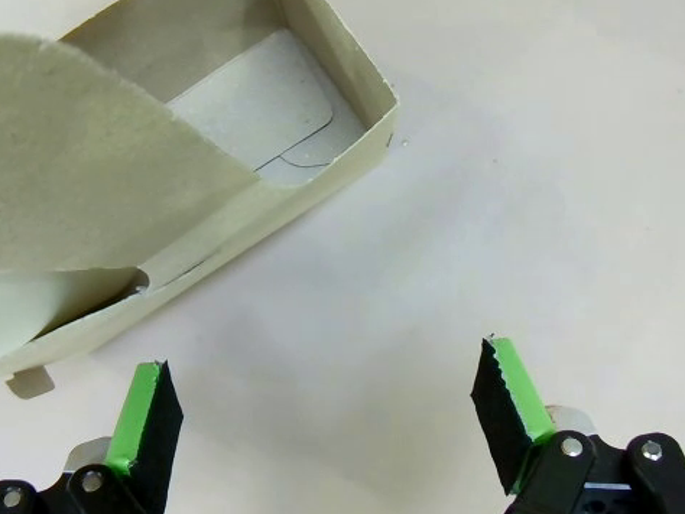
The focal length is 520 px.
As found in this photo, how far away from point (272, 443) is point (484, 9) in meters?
0.24

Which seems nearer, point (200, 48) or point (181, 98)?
point (200, 48)

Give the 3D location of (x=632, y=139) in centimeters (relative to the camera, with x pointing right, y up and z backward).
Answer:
(14.7, 5.7, -23.2)

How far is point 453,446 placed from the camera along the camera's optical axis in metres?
0.24

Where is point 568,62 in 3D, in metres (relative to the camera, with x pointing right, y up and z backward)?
(0.115, 0.095, -0.234)

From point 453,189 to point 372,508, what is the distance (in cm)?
15.8

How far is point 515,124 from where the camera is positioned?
236 millimetres

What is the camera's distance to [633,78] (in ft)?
0.76

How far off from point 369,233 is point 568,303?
10.1cm

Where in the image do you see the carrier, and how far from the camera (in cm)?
[268, 127], 24.2 cm

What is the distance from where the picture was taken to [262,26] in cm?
22.9

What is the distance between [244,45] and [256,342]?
0.14 meters

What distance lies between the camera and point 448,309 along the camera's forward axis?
0.24 m

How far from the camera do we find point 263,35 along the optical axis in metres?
0.24

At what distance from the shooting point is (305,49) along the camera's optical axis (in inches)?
9.45

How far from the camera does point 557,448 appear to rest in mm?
90
